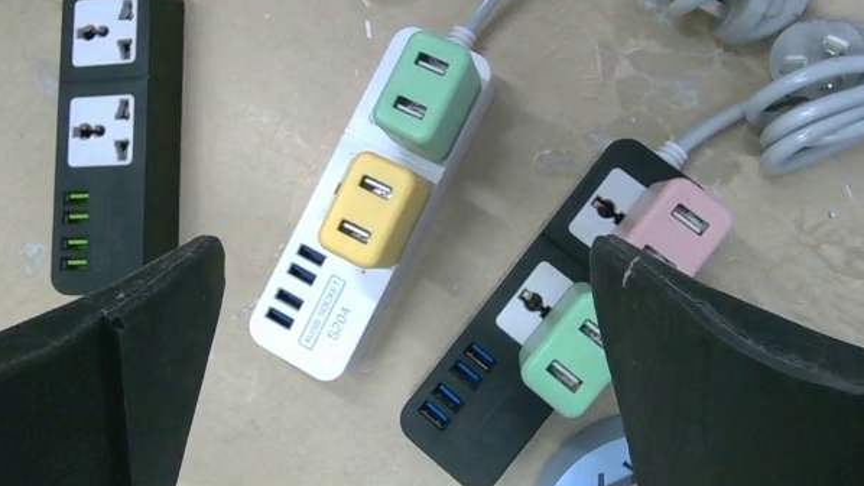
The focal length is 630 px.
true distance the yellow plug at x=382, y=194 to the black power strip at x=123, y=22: 16.9 cm
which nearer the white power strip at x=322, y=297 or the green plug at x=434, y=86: The green plug
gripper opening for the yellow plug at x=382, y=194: 3.3 cm
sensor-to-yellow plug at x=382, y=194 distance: 23.3 cm
